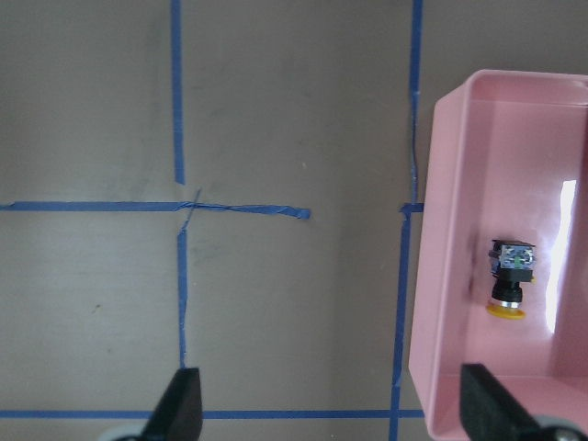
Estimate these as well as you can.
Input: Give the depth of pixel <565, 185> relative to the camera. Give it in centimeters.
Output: 44.2 centimeters
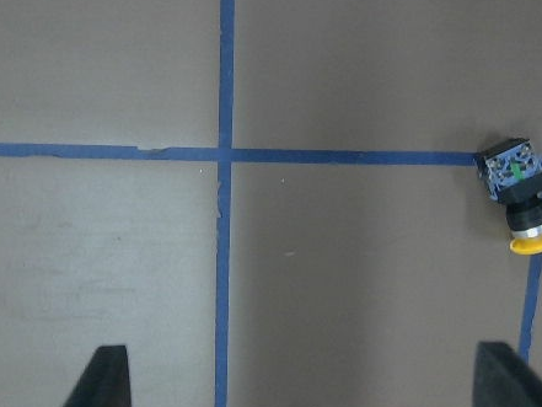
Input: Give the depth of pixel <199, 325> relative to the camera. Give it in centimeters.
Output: 44.4 centimeters
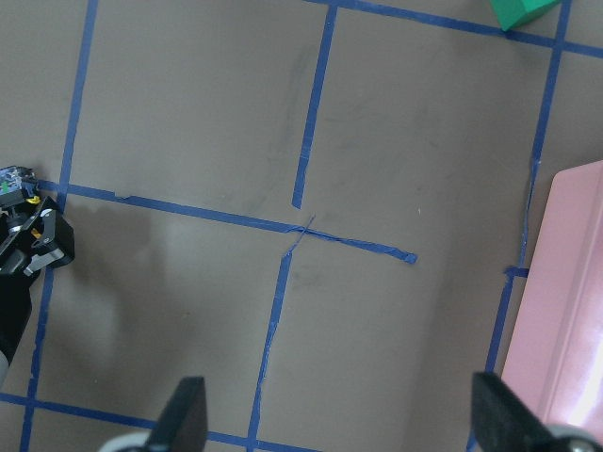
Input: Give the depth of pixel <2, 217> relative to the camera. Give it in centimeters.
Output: 40.9 centimeters
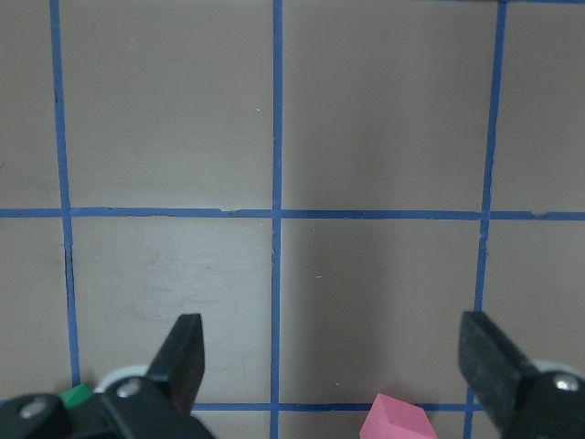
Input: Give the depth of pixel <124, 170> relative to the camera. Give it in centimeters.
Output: 47.9 centimeters
